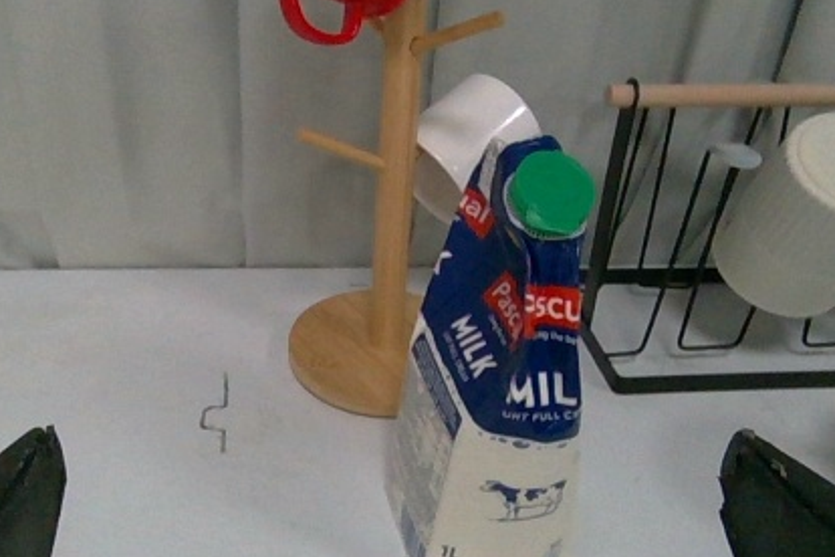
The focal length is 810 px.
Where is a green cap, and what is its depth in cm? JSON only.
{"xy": [549, 192], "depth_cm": 27.8}
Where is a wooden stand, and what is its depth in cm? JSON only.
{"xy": [347, 346], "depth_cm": 51.4}
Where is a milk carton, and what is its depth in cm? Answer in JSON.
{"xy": [481, 461], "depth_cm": 31.5}
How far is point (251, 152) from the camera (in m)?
0.540
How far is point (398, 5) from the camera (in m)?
0.388
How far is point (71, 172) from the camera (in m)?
0.551
